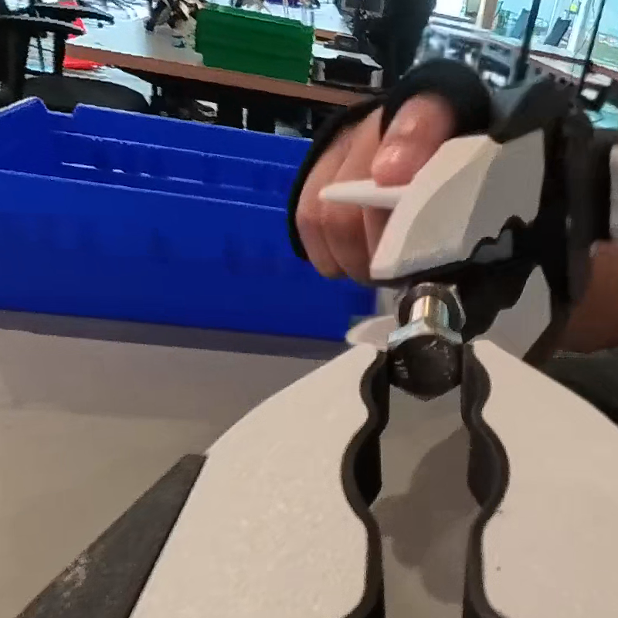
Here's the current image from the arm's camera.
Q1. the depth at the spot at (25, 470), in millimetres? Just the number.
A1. 345

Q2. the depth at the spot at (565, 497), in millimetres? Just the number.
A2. 78

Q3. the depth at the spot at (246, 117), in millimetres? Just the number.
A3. 2096

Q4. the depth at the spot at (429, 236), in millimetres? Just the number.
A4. 152

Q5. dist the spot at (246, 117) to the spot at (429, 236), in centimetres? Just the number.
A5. 203

